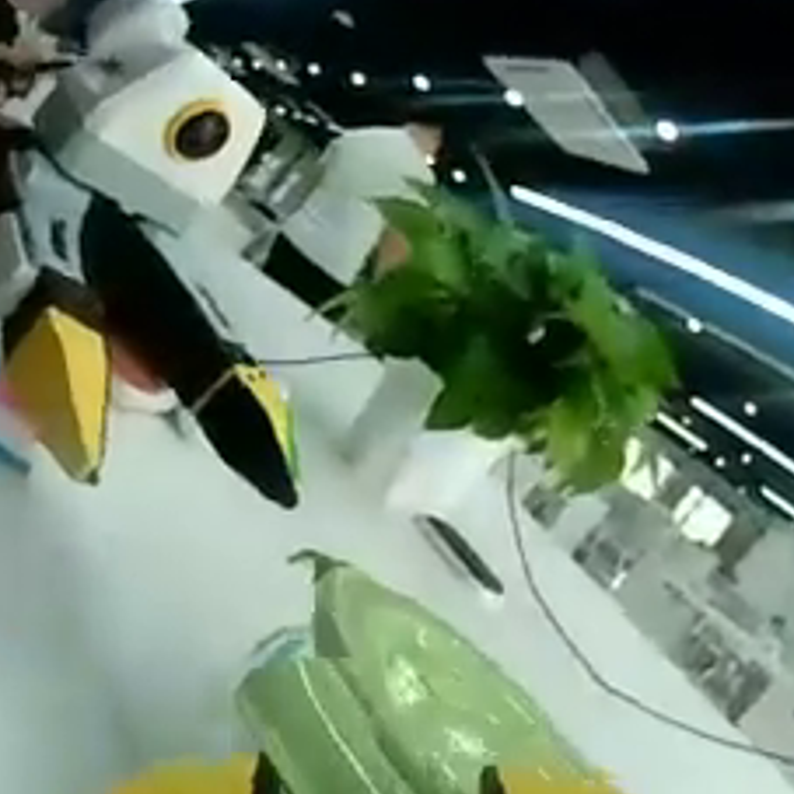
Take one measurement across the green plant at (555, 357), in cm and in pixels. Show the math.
Actual span ≈ 28.5 cm
Endpoints: (376, 280), (659, 402)
Span in pixels = √((659 − 376)² + (402 − 280)²) = 308 px
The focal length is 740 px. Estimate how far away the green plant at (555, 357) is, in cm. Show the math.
Distance from the camera = focal length × actual span ÷ span in pixels = 740 × 28.5 ÷ 308 = 68.5 cm
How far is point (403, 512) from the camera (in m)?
0.73
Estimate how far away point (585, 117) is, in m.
4.35
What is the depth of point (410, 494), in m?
0.73
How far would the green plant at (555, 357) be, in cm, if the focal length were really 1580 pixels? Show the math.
Distance from the camera = focal length × actual span ÷ span in pixels = 1580 × 28.5 ÷ 308 = 146.2 cm
